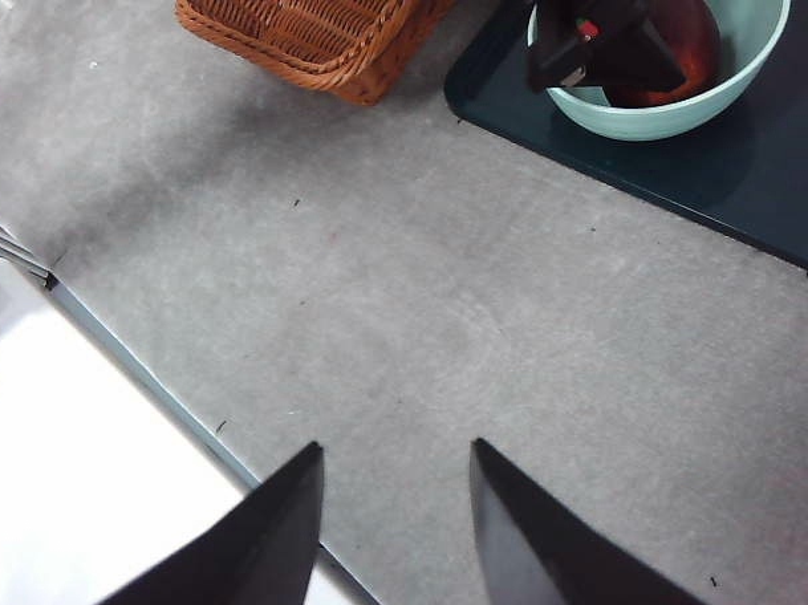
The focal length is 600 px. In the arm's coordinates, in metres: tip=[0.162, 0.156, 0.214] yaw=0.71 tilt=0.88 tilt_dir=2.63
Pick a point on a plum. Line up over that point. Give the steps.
Plum: at (681, 47)
Where the gripper would land: (549, 541)
Error right in the picture ≈ 0.096 m
Error up in the picture ≈ 0.219 m
Picture right, in the arm's axes = (cos(yaw), sin(yaw)) = (cos(0.71), sin(0.71)) = (0.758, 0.652)
Picture up, in the arm's axes = (-sin(yaw), cos(yaw)) = (-0.652, 0.758)
Move = error right · picture right + error up · picture up = 0.096 · (0.758, 0.652) + 0.219 · (-0.652, 0.758) = (-0.070, 0.229) m
Goal = tip + move = (0.162, 0.156) + (-0.070, 0.229) = (0.092, 0.385) m
Distance to move = √((-0.070)² + 0.229²) = 0.239 m
Lined up to begin with (within 0.02 m)? 0.239 ≥ 0.02, so no
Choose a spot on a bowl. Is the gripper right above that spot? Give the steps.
Bowl: at (662, 113)
Where the gripper would land: (549, 541)
Error right in the picture ≈ 0.081 m
Error up in the picture ≈ 0.183 m
Picture right, in the arm's axes = (cos(yaw), sin(yaw)) = (cos(0.71), sin(0.71)) = (0.758, 0.652)
Picture up, in the arm's axes = (-sin(yaw), cos(yaw)) = (-0.652, 0.758)
Move = error right · picture right + error up · picture up = 0.081 · (0.758, 0.652) + 0.183 · (-0.652, 0.758) = (-0.058, 0.192) m
Goal = tip + move = (0.162, 0.156) + (-0.058, 0.192) = (0.104, 0.348) m
Distance to move = √((-0.058)² + 0.192²) = 0.201 m
Lined up (within 0.02 m)? 0.201 ≥ 0.02, so no
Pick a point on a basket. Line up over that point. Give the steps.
Basket: at (316, 33)
Where the gripper would land: (549, 541)
Error right in the picture ≈ -0.130 m
Error up in the picture ≈ 0.360 m
Picture right, in the arm's axes = (cos(yaw), sin(yaw)) = (cos(0.71), sin(0.71)) = (0.758, 0.652)
Picture up, in the arm's axes = (-sin(yaw), cos(yaw)) = (-0.652, 0.758)
Move = error right · picture right + error up · picture up = -0.130 · (0.758, 0.652) + 0.360 · (-0.652, 0.758) = (-0.333, 0.188) m
Goal = tip + move = (0.162, 0.156) + (-0.333, 0.188) = (-0.171, 0.344) m
Distance to move = √((-0.333)² + 0.188²) = 0.382 m
Lined up to begin with (within 0.02 m)? 0.382 ≥ 0.02, so no
